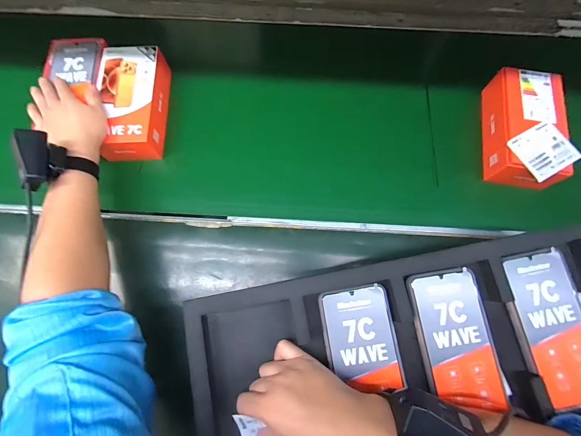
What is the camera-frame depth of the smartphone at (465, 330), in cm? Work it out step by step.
Opposite edges: (435, 272), (477, 409)
Actual size across the line of sight: about 15.8 cm
Apparent size = sqrt((477 - 435)^2 + (409 - 272)^2) = 143 px
Focal length: about 290 px
Depth = focal length * actual size / apparent size = 290 * 15.8 / 143 = 32.0 cm
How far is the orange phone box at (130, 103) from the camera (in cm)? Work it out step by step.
Opposite edges: (134, 45), (134, 160)
Actual size across the line of sight: about 19.2 cm
Apparent size = 160 - 45 = 115 px
Depth = focal length * actual size / apparent size = 290 * 19.2 / 115 = 48.4 cm
